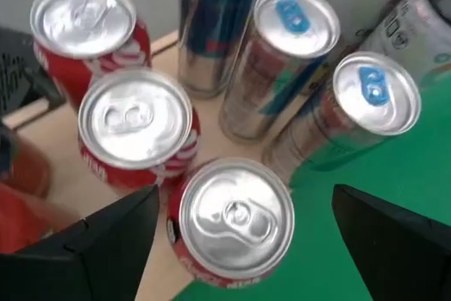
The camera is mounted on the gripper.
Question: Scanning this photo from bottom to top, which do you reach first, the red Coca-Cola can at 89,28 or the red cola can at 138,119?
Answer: the red cola can

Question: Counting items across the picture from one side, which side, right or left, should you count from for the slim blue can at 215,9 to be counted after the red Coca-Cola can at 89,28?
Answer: left

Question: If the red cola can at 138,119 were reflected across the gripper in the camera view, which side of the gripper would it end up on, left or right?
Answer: right

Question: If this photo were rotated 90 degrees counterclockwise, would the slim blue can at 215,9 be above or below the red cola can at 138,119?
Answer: above

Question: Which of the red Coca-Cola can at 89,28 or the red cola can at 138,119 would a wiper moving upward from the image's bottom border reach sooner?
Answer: the red cola can

